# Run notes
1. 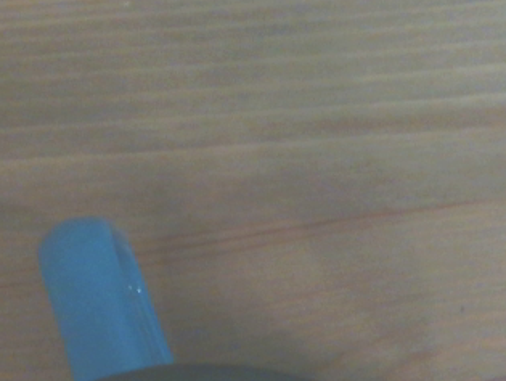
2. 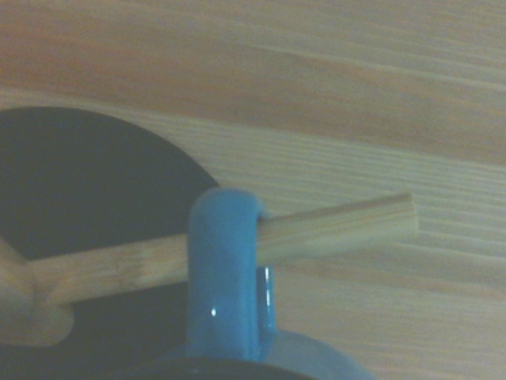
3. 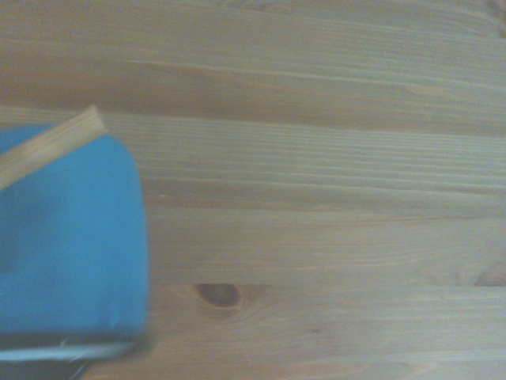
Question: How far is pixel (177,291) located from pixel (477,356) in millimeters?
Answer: About 193 millimetres.

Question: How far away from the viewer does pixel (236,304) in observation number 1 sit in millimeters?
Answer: About 201 millimetres.

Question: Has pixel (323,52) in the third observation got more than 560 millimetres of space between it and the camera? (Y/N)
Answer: N.

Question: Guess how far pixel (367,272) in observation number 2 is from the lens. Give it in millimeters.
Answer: That's 294 millimetres.

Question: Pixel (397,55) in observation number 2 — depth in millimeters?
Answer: Roughly 325 millimetres.

